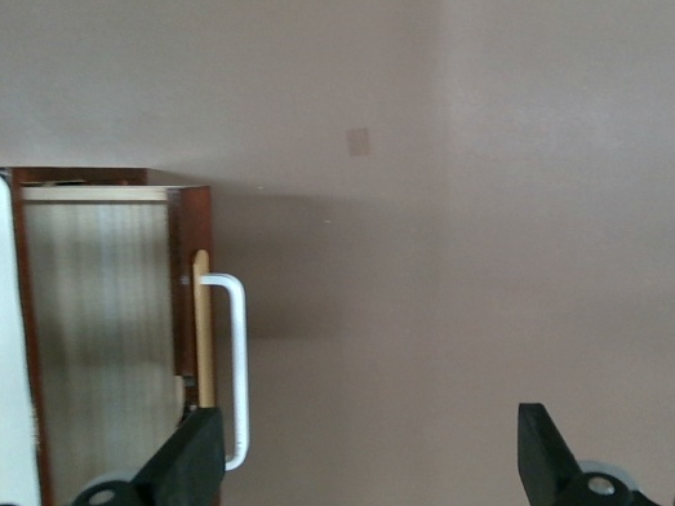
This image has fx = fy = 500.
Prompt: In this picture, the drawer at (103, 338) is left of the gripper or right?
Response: left

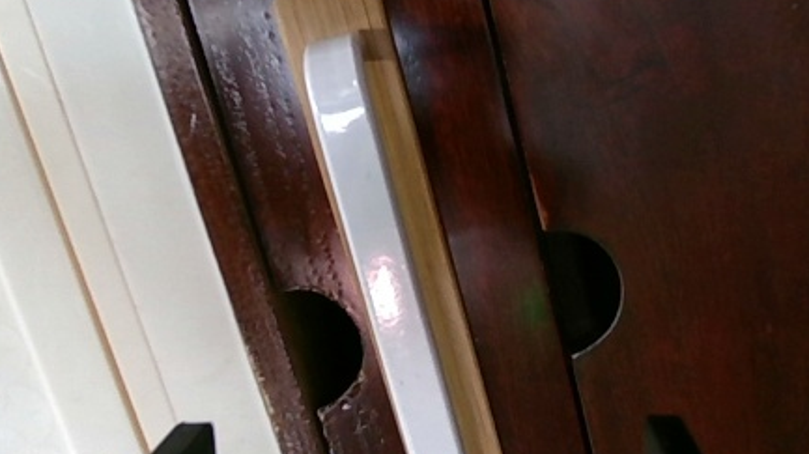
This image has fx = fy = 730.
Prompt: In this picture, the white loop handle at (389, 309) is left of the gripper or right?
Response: left

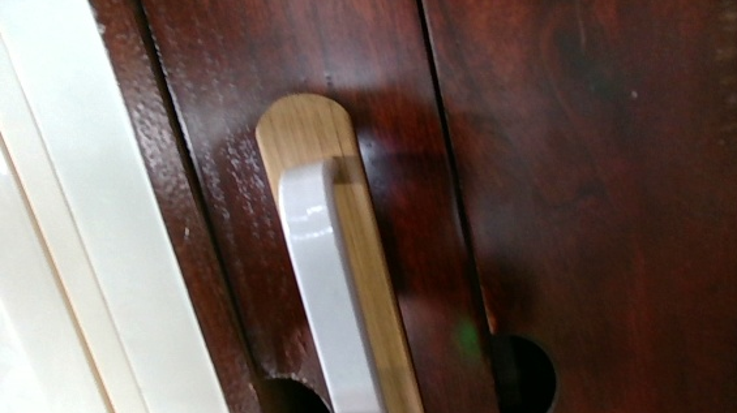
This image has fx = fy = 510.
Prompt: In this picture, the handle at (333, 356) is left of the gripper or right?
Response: left

